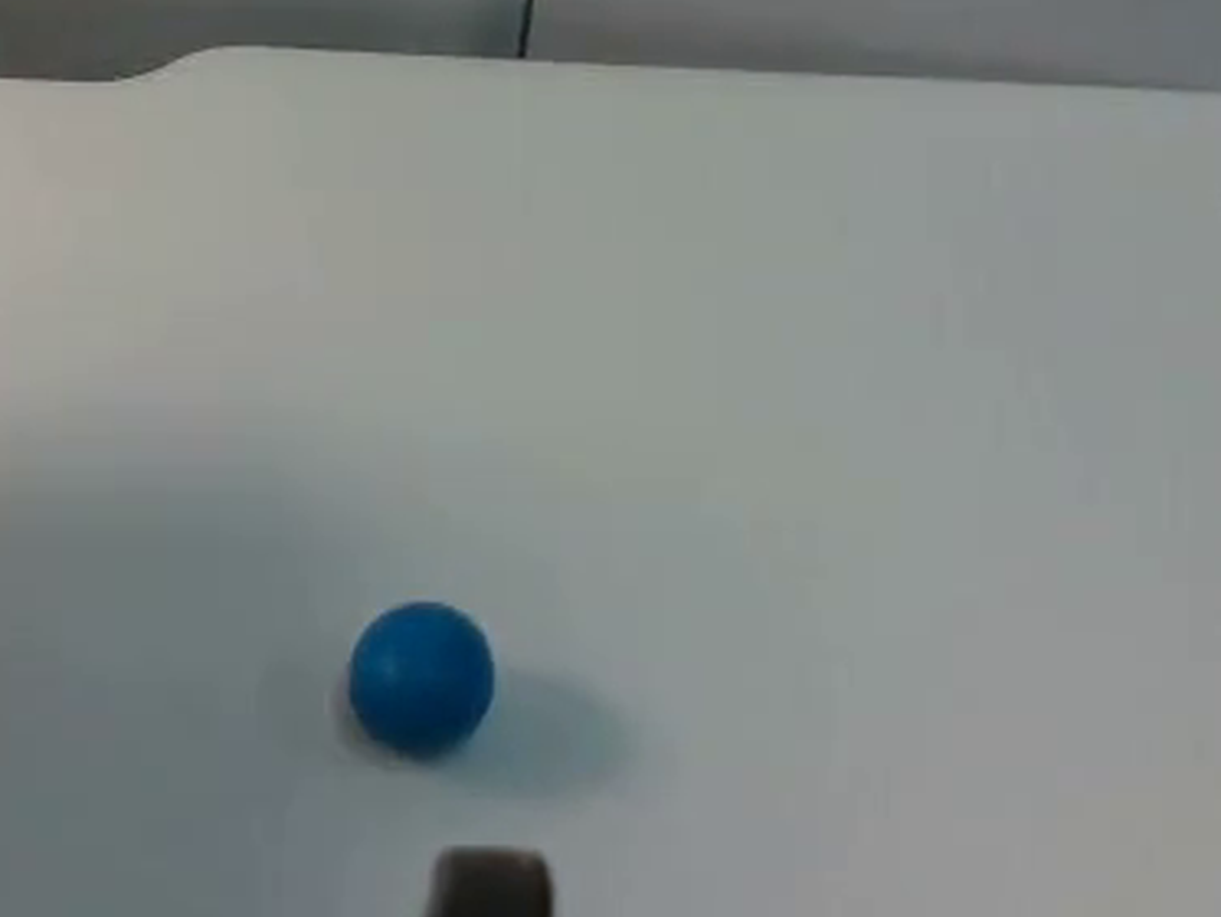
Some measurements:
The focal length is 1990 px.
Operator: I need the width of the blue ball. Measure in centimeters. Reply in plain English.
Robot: To fit around the blue ball, the fingers should spread 4.2 cm.
